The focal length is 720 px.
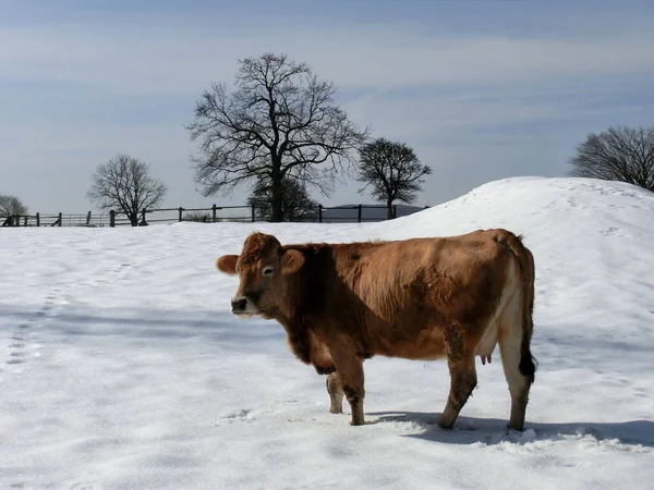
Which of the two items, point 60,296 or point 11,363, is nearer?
point 11,363

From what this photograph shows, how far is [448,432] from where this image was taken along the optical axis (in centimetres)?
530

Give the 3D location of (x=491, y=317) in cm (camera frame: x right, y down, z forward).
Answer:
(119, 52, 518)

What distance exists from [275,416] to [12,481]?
2196 mm

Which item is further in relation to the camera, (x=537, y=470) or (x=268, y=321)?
(x=268, y=321)

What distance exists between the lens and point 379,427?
5539 millimetres

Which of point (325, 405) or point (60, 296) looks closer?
point (325, 405)

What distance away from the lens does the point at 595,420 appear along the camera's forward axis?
18.7 feet

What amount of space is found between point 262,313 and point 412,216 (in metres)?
16.4

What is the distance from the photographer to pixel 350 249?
6145 millimetres

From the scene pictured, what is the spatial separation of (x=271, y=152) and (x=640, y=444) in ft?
139

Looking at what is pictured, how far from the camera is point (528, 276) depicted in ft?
17.6

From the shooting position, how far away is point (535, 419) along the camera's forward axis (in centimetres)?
577

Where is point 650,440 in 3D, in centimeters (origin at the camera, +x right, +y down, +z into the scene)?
(228, 138, 507)

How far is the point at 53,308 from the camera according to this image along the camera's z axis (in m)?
10.8

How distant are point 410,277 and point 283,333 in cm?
460

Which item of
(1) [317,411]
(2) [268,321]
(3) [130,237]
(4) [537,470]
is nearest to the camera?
(4) [537,470]

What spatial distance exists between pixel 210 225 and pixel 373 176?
120 ft

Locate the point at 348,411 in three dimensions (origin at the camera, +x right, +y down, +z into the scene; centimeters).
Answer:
(19, 147, 634)

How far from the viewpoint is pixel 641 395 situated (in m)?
6.55

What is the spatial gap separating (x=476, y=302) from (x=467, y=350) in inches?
14.2

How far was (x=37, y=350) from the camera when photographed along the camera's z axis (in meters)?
8.40

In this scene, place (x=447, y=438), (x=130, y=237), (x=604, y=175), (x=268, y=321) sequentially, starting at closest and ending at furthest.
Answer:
(x=447, y=438)
(x=268, y=321)
(x=130, y=237)
(x=604, y=175)
